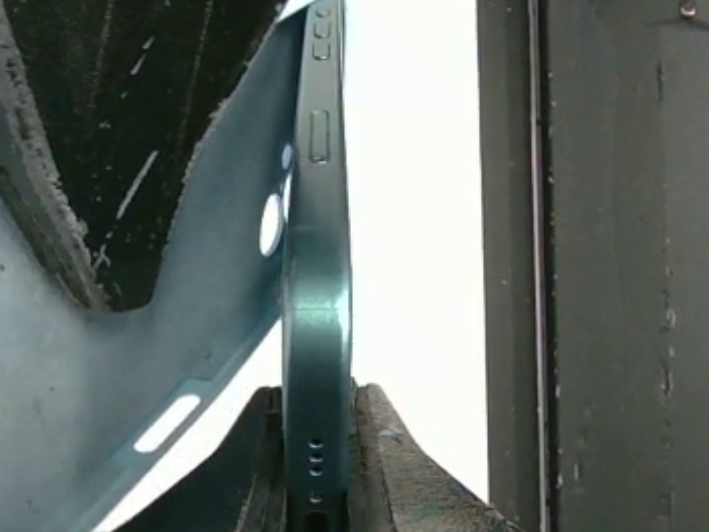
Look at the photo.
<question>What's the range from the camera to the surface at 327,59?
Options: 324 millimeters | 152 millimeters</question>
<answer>152 millimeters</answer>
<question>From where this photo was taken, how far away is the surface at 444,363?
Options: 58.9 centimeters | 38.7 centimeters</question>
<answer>38.7 centimeters</answer>
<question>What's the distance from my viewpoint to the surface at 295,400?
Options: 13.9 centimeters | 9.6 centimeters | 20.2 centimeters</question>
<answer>9.6 centimeters</answer>
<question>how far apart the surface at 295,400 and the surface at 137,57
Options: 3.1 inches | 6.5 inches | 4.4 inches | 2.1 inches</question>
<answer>2.1 inches</answer>
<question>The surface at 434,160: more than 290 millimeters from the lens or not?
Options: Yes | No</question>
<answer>Yes</answer>
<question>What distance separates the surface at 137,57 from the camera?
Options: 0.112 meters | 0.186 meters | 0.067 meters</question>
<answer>0.112 meters</answer>
